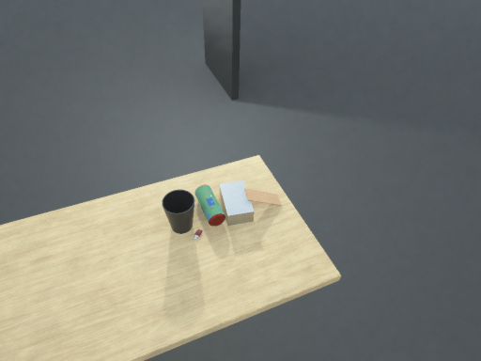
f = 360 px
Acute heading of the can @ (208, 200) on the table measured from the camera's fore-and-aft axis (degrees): 25 degrees
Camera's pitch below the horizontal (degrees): 46 degrees
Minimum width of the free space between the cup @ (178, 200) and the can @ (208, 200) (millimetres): 35 mm
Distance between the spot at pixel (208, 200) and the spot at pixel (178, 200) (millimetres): 87 mm
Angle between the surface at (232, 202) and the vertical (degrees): 90 degrees
